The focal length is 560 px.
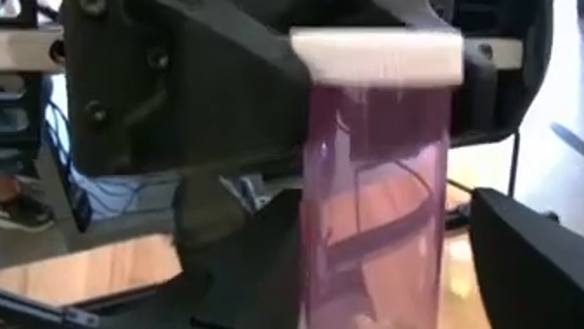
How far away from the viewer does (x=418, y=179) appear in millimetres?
86

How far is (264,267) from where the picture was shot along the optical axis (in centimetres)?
7.7

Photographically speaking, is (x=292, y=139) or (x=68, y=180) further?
(x=68, y=180)

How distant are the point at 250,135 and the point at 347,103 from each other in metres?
0.02

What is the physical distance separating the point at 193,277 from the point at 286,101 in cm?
2.6

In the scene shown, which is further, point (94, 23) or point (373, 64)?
point (94, 23)

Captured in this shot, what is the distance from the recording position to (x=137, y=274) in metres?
0.76

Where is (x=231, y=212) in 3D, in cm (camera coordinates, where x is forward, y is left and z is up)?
(59.1, 6.0, -4.8)

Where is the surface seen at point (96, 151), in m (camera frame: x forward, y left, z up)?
(0.132, 0.044, 0.003)

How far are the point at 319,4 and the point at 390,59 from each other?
0.09 meters

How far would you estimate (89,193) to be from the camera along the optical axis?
2195 mm

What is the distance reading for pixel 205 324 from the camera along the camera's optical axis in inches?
2.48

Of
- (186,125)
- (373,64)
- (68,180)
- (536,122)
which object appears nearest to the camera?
(373,64)

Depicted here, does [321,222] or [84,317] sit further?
[84,317]

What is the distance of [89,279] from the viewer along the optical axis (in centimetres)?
76.2

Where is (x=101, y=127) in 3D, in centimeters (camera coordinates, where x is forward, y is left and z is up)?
(13.1, 4.2, 0.9)

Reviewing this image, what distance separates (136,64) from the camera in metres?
0.13

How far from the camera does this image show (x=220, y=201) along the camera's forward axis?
1.935 feet

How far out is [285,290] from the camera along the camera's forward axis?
8.8 cm

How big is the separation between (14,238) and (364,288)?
7.657 feet

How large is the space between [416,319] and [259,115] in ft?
0.14

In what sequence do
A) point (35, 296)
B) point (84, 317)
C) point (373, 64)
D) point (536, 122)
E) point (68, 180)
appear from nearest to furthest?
point (373, 64) < point (84, 317) < point (35, 296) < point (68, 180) < point (536, 122)

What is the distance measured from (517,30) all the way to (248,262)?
0.450 ft
